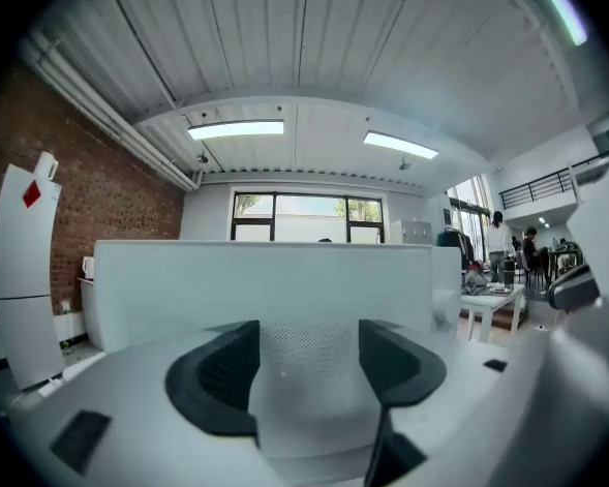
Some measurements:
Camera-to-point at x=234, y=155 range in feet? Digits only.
8.0

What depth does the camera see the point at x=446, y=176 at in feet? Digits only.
8.4

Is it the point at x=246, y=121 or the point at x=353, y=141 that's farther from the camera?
point at x=353, y=141

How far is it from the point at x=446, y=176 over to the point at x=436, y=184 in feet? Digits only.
1.1

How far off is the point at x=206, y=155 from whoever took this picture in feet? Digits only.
7.6

